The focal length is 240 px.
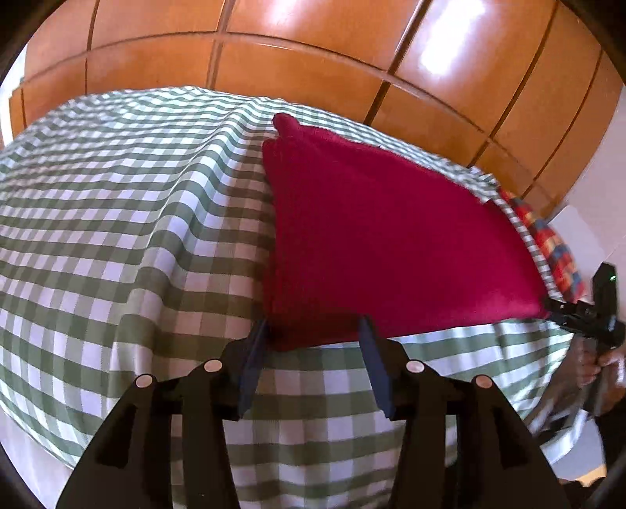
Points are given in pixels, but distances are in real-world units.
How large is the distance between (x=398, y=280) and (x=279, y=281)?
7.8 centimetres

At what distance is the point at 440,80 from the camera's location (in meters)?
0.40

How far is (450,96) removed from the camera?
430mm

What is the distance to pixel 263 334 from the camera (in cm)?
10.4

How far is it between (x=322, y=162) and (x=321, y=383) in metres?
0.17

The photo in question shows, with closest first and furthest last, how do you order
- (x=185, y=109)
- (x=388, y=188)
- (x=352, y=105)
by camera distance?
(x=388, y=188)
(x=185, y=109)
(x=352, y=105)

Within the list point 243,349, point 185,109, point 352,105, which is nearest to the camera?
point 243,349

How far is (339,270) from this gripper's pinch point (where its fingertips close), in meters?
0.03

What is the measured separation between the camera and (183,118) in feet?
0.90

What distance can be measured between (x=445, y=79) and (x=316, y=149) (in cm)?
50.4

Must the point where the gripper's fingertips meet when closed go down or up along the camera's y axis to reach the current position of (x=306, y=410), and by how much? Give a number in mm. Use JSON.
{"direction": "down", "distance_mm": 44}

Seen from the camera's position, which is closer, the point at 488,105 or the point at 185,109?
the point at 185,109

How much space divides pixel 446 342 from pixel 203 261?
0.20m

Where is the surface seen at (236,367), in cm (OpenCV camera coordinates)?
(-2.7, 3.7, 7.5)

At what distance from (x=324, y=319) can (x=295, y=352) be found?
0.03 meters

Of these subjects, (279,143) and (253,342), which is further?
(279,143)

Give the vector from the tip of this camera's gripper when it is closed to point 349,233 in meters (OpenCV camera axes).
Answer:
(0.024, -0.053, 0.027)

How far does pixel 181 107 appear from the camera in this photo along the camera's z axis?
0.960 feet

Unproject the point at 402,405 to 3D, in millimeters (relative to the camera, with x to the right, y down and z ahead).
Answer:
(28, 45, 62)

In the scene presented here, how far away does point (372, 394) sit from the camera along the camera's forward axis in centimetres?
12.4

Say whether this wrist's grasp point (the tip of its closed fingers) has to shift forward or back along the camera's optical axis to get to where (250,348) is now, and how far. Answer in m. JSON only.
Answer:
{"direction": "back", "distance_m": 0.043}

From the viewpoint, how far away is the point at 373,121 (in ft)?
1.65

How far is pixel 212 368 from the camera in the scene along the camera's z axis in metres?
0.07

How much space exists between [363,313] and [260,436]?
8.7 centimetres

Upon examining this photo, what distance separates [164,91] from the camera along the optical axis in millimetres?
311

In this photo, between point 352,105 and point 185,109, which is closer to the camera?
point 185,109

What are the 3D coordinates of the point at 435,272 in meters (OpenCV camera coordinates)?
(0.094, 0.008, 0.167)
